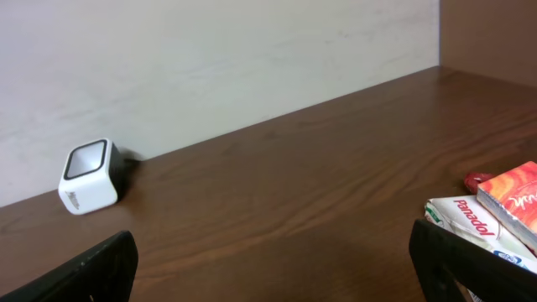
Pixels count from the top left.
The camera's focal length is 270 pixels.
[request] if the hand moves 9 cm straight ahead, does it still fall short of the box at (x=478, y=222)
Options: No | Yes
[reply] Yes
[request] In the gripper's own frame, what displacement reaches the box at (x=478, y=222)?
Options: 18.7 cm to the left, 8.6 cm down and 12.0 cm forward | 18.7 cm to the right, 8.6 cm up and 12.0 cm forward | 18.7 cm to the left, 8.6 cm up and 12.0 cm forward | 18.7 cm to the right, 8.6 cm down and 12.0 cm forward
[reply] 18.7 cm to the right, 8.6 cm down and 12.0 cm forward
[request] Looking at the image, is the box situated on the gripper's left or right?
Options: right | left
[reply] right
